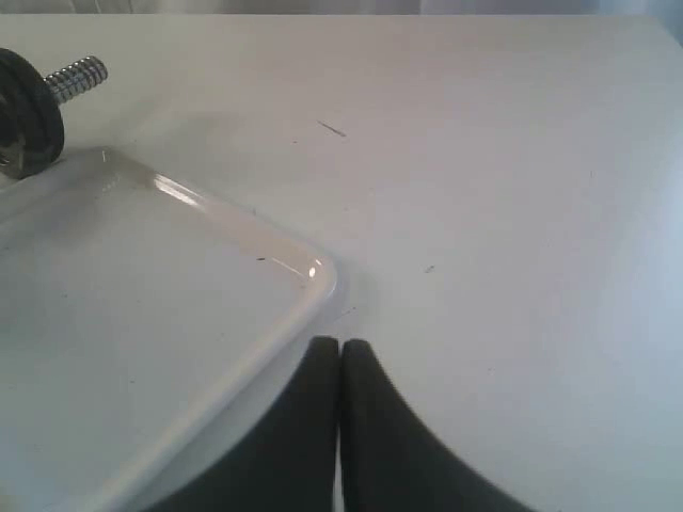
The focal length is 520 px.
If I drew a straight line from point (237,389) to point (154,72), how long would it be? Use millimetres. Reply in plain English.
The estimated distance from point (154,72) to point (237,389) is 437 millimetres.

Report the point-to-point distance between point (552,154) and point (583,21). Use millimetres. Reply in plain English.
As the crow flies, point (552,154) to point (583,21) is 278 millimetres.

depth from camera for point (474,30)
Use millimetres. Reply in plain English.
Point (474,30) appears at a camera distance of 612 millimetres.

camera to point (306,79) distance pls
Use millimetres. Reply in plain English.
Relative to the camera, point (306,79) sits at a depth of 551 millimetres.

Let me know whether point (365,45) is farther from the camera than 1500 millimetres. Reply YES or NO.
NO

